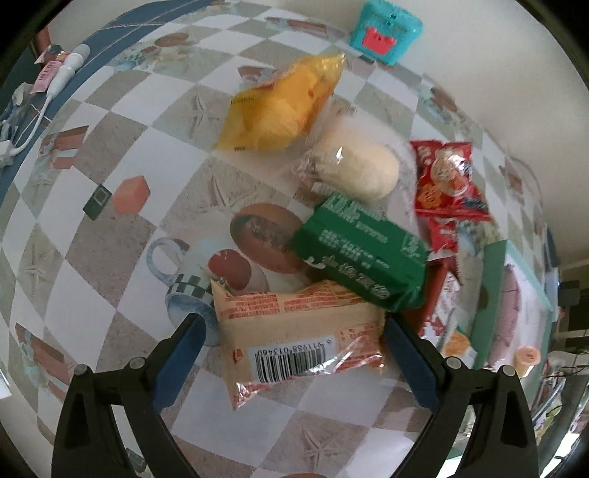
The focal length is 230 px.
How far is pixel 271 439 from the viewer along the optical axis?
11.3 cm

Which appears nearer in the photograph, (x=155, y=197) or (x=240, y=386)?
(x=240, y=386)

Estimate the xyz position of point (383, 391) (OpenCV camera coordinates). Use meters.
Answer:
(0.067, 0.103, 0.135)

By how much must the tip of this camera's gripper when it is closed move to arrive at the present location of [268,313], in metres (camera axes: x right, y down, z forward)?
(-0.011, -0.008, -0.034)

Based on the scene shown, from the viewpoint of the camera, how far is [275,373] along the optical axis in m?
0.09

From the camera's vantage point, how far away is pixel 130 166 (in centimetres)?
12.6

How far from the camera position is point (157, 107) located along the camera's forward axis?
137mm

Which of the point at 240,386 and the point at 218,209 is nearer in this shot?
the point at 240,386

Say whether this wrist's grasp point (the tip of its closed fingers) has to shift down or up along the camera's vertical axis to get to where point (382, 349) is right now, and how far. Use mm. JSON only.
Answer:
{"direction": "down", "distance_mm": 18}

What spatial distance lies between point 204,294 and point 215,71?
0.20 m

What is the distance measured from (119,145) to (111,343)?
14.9 cm

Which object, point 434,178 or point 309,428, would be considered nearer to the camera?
point 309,428

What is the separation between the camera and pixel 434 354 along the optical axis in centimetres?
7.0

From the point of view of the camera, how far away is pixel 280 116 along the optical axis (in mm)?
109

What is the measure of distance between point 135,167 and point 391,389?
25.2 centimetres

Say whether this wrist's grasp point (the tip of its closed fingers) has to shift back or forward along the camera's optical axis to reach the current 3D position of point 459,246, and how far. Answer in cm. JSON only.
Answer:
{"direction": "forward", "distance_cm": 4.3}

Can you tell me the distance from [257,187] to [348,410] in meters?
0.17

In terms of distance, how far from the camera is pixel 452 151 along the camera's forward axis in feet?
0.45

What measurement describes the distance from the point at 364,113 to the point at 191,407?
0.900 ft

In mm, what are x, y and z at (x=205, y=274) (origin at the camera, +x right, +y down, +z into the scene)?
(-52, 13, 126)

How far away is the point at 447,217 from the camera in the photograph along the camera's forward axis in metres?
0.15

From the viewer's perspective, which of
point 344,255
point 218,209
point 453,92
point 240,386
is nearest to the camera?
point 240,386

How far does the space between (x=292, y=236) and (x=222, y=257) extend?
0.04 m

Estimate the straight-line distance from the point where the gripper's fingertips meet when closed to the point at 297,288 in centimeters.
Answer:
1.5

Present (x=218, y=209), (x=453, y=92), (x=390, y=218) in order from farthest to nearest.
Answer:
(x=453, y=92)
(x=390, y=218)
(x=218, y=209)

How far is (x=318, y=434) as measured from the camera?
120 millimetres

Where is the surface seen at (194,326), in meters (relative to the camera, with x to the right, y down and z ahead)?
(-0.046, 0.034, 0.094)
